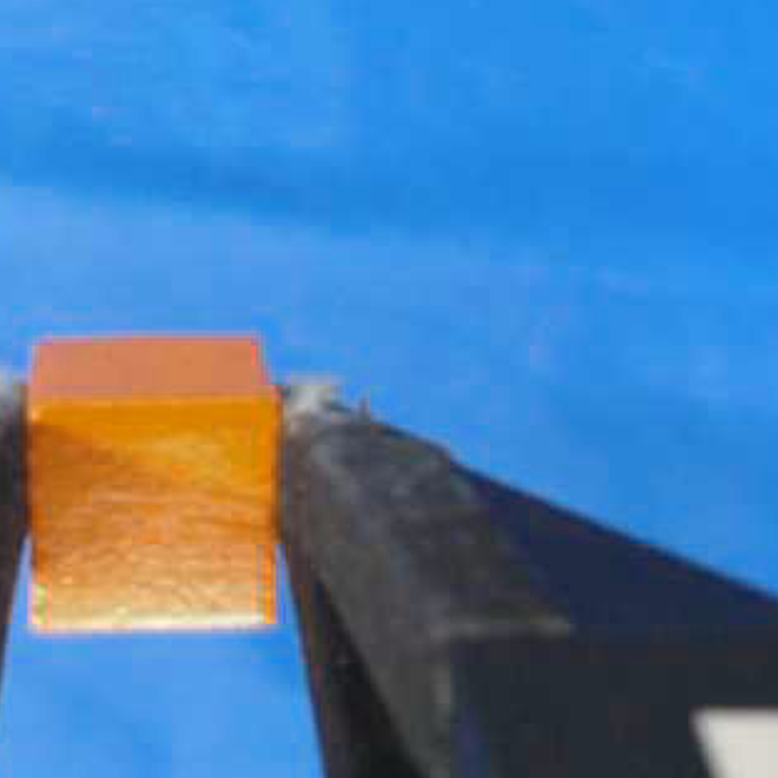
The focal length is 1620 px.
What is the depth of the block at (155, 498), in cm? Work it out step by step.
Physical size ≈ 2.9 cm
Edge pixels: (155, 336), (155, 630)
Size in the image = 630 − 336 = 294 px
Depth = focal length × physical size / size in the image = 1620 × 2.9 / 294 = 16.0 cm
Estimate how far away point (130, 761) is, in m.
0.379
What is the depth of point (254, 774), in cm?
38.1
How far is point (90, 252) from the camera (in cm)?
34.6
